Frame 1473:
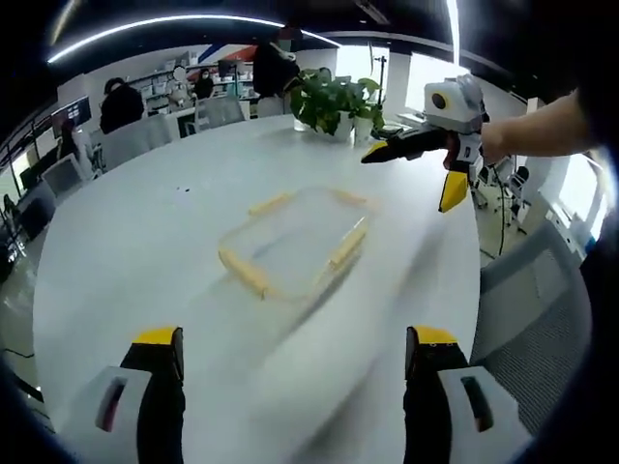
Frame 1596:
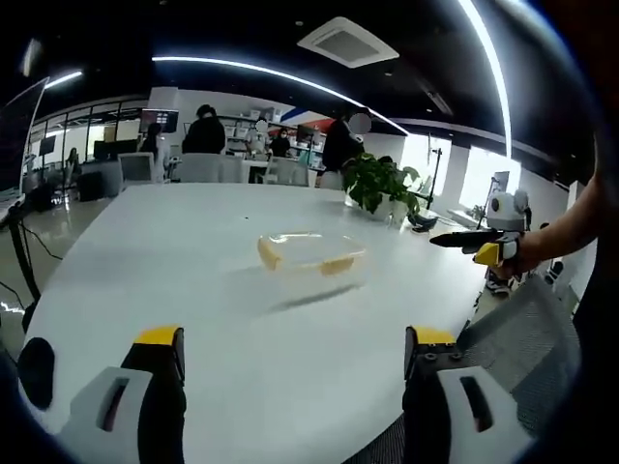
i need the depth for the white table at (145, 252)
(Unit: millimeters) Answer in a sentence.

The distance between the lens and the white table at (145, 252) is 325 mm.

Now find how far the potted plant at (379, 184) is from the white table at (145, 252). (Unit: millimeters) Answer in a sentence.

distance from the white table at (145, 252) to the potted plant at (379, 184) is roughly 821 mm

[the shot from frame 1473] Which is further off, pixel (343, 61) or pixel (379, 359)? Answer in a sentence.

Between pixel (343, 61) and pixel (379, 359), the object deeper in the scene is pixel (343, 61).

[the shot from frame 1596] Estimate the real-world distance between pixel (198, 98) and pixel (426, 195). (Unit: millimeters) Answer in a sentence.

In the real scene, pixel (198, 98) and pixel (426, 195) are separated by 6090 mm, point to point.

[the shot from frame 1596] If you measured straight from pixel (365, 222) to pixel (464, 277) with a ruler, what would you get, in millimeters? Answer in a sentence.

Taking depth into account, pixel (365, 222) and pixel (464, 277) are 454 mm apart.

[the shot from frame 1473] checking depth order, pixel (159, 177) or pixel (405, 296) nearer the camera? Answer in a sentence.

Weighing pixel (159, 177) against pixel (405, 296) for camera distance, the nearer is pixel (405, 296).

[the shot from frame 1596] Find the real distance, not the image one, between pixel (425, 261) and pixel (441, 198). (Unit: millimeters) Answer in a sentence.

Between pixel (425, 261) and pixel (441, 198), the distance is 5607 mm.

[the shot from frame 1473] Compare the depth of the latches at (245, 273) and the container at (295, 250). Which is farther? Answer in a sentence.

For the latches at (245, 273) versus the container at (295, 250), the deeper object is the container.

